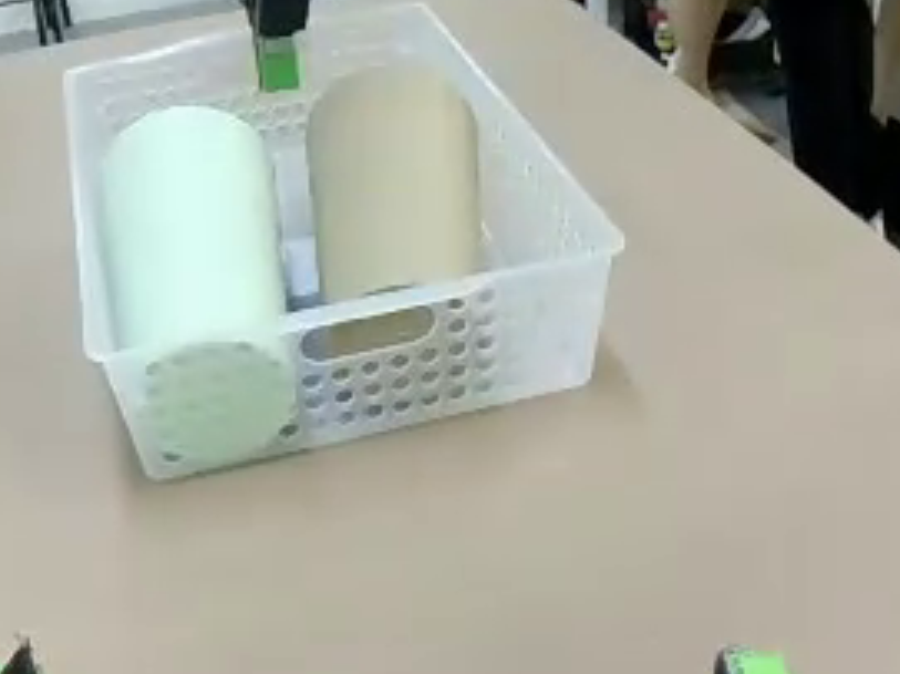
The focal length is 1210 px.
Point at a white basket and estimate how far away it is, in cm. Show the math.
Position in the image: (503, 337)
Edges: (81, 285), (566, 170)
Apparent size = √((566 - 81)² + (285 - 170)²) = 498 px
Real size ≈ 20.9 cm
Distance = focal length · real size / apparent size = 1210 · 20.9 / 498 = 50.8 cm
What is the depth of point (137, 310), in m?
0.471
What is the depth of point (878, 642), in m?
0.363
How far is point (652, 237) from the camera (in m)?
0.612
